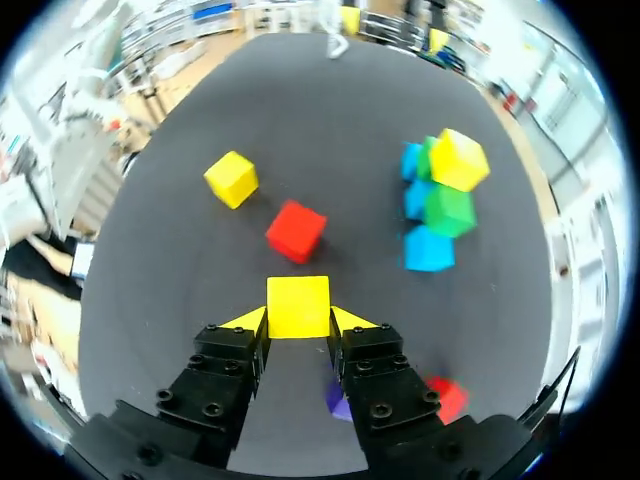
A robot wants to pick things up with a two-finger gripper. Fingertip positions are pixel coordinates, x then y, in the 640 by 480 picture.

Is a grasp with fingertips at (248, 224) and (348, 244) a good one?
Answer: Yes

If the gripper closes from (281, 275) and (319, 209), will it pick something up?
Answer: Yes

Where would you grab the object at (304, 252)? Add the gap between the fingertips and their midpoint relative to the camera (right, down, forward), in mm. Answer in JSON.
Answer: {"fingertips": [[268, 223], [327, 254]], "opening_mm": 52, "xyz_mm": [-7, 4, 160]}

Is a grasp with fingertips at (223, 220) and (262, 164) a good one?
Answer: Yes

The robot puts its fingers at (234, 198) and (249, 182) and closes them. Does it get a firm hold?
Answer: No

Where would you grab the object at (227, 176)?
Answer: [[224, 211], [259, 171]]

